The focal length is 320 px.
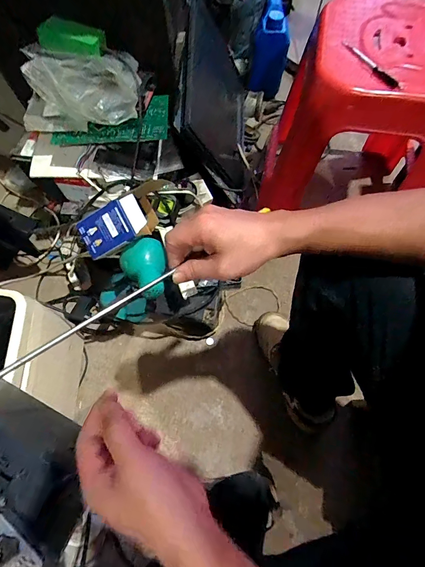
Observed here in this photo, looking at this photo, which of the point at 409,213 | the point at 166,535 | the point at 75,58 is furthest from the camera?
the point at 75,58

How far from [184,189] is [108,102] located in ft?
0.75

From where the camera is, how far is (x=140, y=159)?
2.357ft

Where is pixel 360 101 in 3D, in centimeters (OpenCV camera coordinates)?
(22.3, -27.5, 48.7)

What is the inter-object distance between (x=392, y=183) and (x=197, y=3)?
22.99 inches

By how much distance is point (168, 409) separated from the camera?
30.30 inches

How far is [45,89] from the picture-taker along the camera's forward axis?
577 millimetres

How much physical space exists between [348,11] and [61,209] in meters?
0.81

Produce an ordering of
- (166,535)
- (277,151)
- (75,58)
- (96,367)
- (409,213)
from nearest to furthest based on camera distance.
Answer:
(166,535) → (409,213) → (75,58) → (96,367) → (277,151)

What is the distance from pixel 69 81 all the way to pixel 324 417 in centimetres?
78.0

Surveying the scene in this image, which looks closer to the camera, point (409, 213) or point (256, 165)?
point (409, 213)

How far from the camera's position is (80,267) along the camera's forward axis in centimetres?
83.8

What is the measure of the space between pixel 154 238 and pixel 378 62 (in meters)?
0.49

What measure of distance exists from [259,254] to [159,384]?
0.57m

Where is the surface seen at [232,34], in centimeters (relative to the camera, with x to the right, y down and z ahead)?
(4.8, -58.5, 74.6)

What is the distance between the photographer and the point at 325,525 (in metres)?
0.65

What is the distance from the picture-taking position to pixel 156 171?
29.44 inches

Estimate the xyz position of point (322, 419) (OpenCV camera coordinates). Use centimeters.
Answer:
(20.0, 24.8, 59.9)

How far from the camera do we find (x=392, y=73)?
0.46 metres

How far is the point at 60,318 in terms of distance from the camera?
66.8 centimetres

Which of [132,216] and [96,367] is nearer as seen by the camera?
[132,216]

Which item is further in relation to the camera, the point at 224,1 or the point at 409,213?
the point at 224,1

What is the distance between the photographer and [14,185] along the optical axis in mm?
922
